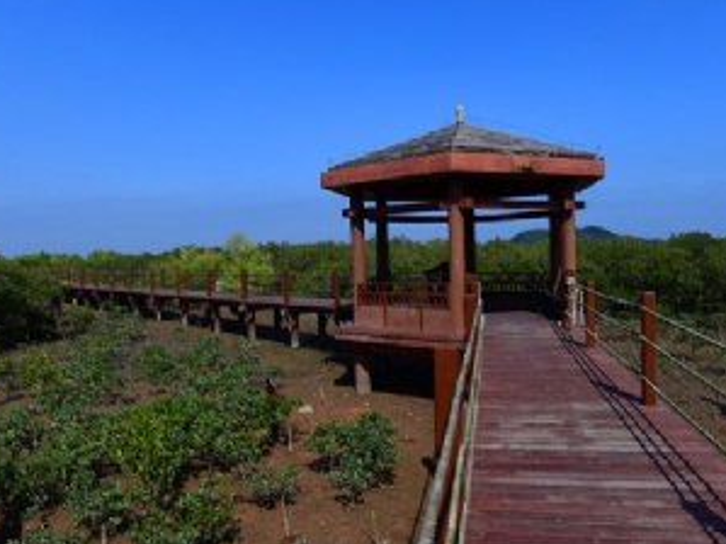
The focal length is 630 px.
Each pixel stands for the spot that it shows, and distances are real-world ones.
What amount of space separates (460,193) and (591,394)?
4.91 metres

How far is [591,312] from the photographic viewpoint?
29.7 ft

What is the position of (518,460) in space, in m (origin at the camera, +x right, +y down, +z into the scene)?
(1.33, 1.59, 5.19)

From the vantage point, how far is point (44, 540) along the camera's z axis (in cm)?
647

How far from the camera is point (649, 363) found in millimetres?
6411

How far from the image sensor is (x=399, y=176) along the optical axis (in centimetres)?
1115

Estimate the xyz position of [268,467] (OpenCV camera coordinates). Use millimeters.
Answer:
(-1286, 2776, 9104)

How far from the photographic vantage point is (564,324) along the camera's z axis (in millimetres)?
11596

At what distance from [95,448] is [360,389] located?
583 cm

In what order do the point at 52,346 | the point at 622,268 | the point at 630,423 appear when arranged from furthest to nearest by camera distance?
1. the point at 622,268
2. the point at 52,346
3. the point at 630,423

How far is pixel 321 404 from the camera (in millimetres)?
12565

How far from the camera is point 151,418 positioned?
8.80 meters

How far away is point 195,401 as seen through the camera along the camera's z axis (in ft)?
33.7

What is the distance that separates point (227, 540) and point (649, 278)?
21537 mm

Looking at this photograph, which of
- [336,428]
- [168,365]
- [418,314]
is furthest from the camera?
[168,365]

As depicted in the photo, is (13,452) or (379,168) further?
(379,168)

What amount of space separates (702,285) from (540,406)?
19.8m

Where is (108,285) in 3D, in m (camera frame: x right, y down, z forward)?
(-11.82, 0.63, 30.89)

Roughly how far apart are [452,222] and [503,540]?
738 centimetres

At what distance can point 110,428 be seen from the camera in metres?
9.12

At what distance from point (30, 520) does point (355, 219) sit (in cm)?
750

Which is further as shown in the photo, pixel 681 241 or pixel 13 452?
pixel 681 241

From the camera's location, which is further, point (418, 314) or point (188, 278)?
point (188, 278)
